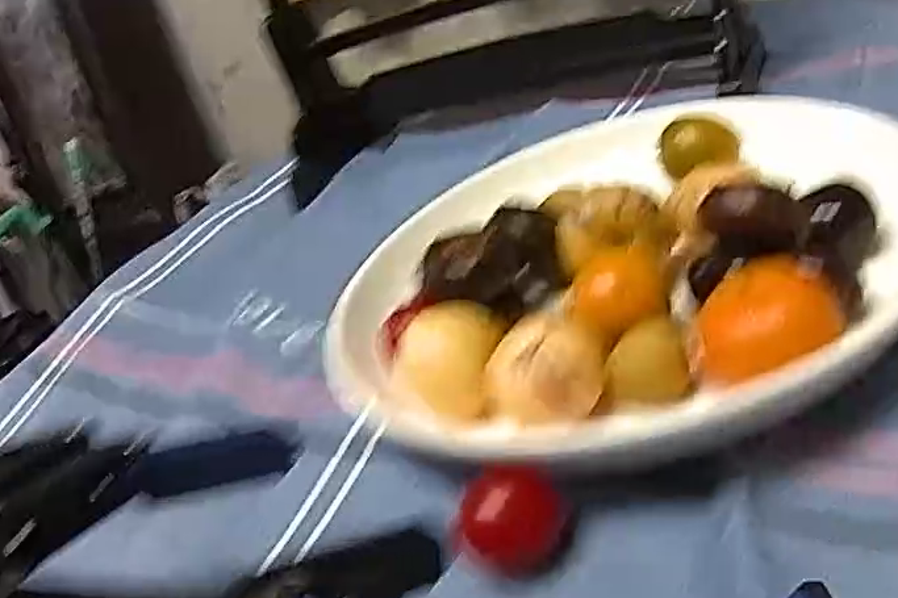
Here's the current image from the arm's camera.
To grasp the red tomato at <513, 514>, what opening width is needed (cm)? ~3.1 cm
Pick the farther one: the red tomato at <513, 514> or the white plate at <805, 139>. the white plate
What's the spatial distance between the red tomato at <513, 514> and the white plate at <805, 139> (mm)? ~237 mm
